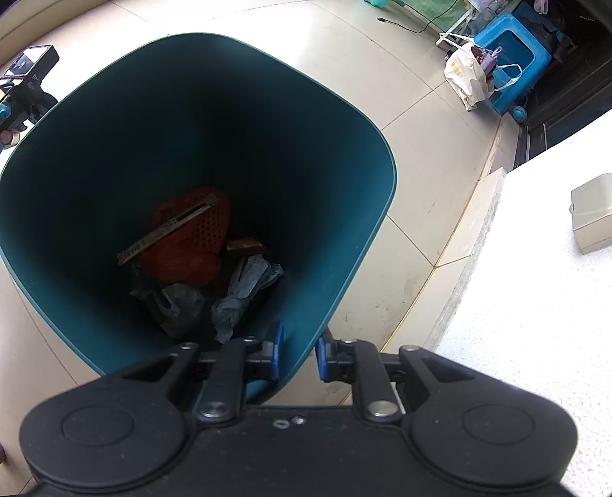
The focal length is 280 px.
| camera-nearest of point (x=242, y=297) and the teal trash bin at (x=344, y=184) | teal trash bin at (x=344, y=184) |
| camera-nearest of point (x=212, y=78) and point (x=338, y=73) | point (x=212, y=78) |
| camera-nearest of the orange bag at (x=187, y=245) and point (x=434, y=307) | orange bag at (x=187, y=245) |
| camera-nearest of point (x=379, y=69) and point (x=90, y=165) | point (x=90, y=165) |
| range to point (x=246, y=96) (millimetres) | 214 |
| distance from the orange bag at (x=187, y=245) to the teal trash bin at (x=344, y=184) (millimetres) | 208 |
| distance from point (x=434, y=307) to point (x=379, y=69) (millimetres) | 700 |
